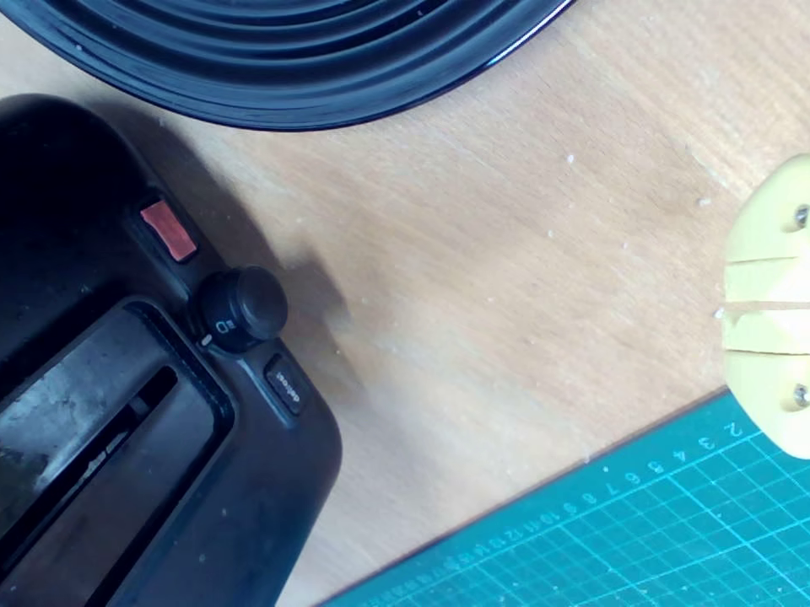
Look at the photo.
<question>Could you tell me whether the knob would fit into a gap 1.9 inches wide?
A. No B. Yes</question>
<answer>B.</answer>
